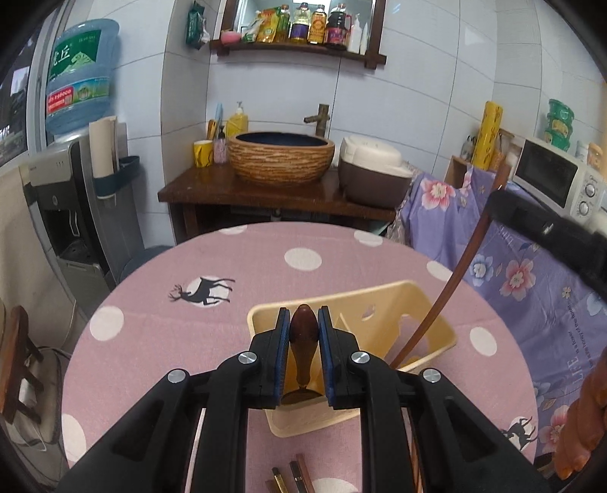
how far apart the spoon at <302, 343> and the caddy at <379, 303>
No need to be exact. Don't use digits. ninety-seven millimetres
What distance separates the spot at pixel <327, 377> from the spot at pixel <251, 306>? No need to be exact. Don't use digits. two hundred seventy-eight millimetres
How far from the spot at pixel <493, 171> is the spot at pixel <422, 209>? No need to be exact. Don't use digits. five hundred fifty-five millimetres
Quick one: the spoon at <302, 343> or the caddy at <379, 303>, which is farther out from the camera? the caddy
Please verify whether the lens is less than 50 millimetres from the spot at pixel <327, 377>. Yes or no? no
